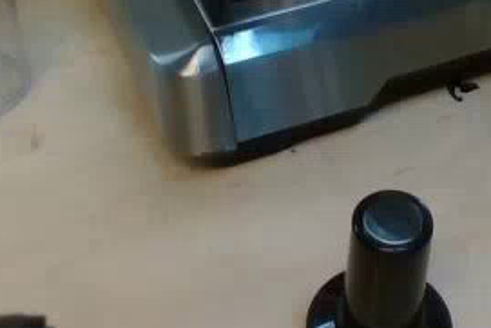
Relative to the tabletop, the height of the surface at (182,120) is 0.029 m.
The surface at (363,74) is 0.031 m above the tabletop.
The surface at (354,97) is 0.021 m above the tabletop.
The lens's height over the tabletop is 0.322 m.
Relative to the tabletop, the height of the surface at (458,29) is 0.039 m.
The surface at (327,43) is 0.050 m above the tabletop.
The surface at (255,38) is 0.055 m above the tabletop.
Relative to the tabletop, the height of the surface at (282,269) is 0.000 m.
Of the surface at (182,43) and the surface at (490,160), the surface at (182,43) is higher.
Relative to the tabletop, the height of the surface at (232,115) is 0.030 m.
